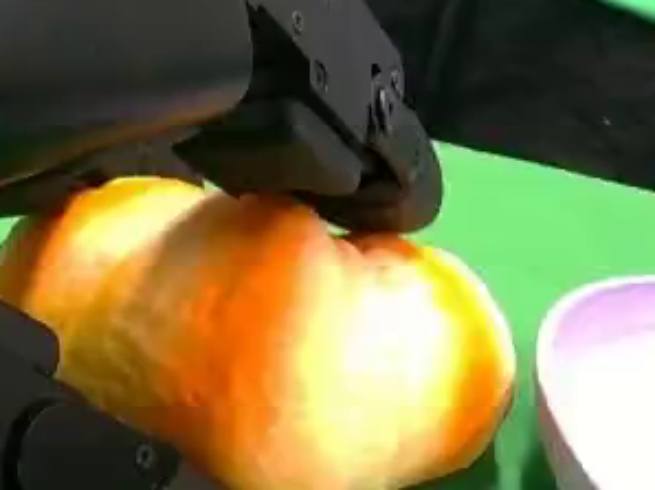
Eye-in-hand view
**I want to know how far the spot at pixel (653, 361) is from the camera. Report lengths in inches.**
9.0 inches

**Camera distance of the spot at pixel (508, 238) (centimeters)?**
35.1 centimeters

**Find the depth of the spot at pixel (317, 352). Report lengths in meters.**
0.132 meters

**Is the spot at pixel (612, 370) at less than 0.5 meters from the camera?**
yes

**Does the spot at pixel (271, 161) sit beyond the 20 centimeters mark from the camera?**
no

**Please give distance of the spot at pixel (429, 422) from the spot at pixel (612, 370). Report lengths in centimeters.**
8.4 centimeters

